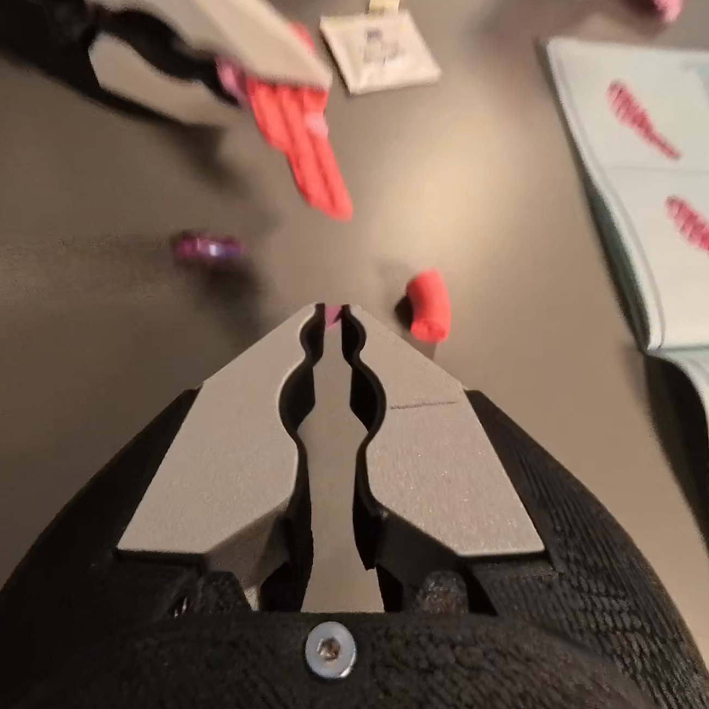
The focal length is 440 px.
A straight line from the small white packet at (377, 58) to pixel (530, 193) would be 11cm long.
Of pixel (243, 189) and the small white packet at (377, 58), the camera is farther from the small white packet at (377, 58).
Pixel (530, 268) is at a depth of 21cm.
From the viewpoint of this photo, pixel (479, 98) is 24cm away.
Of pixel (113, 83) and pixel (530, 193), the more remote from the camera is pixel (530, 193).
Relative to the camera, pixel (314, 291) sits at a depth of 19cm.
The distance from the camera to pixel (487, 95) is 25cm.
